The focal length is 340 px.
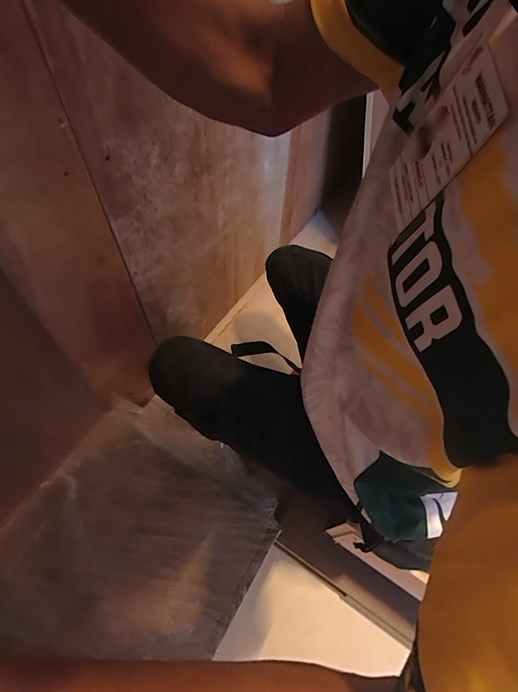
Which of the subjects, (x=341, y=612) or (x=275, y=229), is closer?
(x=341, y=612)

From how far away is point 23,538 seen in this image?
23.07 inches

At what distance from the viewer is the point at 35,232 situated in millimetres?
448

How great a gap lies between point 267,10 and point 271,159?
2.207ft

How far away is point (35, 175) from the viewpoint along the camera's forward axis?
41.4 cm

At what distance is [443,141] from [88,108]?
45.1 centimetres

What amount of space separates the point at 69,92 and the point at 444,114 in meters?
0.43

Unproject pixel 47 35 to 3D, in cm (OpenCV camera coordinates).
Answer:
(-22.9, -33.7, 36.6)

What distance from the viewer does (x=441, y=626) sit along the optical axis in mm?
143

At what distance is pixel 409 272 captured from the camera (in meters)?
0.21

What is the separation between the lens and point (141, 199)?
57.6 centimetres

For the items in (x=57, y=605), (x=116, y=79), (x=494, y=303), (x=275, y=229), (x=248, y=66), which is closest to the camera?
(x=494, y=303)

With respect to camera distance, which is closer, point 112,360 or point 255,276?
point 112,360

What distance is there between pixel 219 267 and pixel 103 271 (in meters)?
0.39

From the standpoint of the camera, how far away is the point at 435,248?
18.0cm

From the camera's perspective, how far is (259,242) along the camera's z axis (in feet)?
3.50

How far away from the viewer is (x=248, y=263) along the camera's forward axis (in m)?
1.08

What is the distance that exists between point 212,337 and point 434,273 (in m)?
0.92

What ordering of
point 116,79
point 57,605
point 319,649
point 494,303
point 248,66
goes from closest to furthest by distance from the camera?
point 494,303, point 248,66, point 116,79, point 57,605, point 319,649

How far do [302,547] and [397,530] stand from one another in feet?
1.32

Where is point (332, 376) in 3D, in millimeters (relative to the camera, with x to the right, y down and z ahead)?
(91, 37, 419)

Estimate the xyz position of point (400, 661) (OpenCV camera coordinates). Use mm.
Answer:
(266, 592, 646)

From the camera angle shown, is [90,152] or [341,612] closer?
[90,152]
